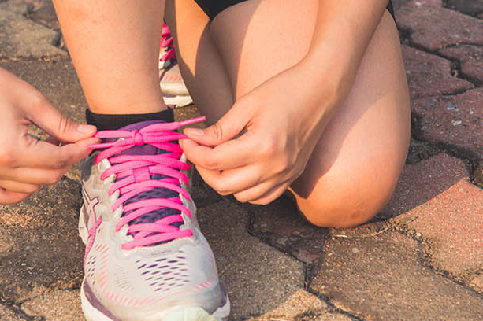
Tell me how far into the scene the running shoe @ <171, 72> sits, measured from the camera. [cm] 129.1
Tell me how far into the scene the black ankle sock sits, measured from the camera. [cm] 100.0
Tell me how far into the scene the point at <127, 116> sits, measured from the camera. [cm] 100.0
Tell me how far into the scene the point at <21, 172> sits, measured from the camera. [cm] 93.1
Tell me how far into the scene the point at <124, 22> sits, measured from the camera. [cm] 98.2
